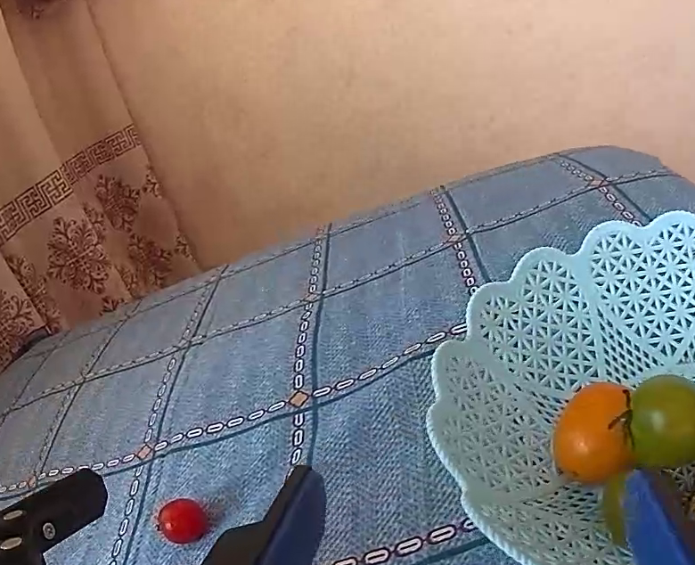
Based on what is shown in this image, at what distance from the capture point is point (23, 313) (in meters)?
0.71

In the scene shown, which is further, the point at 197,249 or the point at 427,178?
the point at 197,249

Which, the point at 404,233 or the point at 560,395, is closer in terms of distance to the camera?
the point at 560,395

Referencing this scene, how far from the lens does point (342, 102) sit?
1106 millimetres

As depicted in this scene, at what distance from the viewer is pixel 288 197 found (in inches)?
47.81

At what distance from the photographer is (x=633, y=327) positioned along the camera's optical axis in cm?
24.7

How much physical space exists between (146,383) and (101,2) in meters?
1.00

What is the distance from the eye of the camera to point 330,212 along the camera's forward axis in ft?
4.01

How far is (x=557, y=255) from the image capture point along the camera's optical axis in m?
0.26

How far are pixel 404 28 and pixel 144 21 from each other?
560mm

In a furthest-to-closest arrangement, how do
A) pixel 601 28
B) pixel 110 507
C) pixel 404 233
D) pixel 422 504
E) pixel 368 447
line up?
pixel 601 28
pixel 404 233
pixel 110 507
pixel 368 447
pixel 422 504

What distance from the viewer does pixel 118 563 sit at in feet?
0.91

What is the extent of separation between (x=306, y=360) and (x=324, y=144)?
0.86 metres

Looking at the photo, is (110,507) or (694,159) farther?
(694,159)

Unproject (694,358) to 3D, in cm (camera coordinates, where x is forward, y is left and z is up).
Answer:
(22.9, -17.0, -3.6)

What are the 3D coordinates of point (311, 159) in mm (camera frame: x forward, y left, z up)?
(1169, 84, 264)

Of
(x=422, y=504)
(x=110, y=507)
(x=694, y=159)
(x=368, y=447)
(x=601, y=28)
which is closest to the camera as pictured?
(x=422, y=504)

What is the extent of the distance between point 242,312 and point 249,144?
76.5 centimetres

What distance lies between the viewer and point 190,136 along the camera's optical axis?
3.815 ft

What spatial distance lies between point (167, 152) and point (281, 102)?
28.8 cm

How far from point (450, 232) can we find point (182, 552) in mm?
317

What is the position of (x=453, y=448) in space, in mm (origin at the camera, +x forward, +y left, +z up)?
(179, -36, -57)

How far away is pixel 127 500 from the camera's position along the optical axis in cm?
32.3
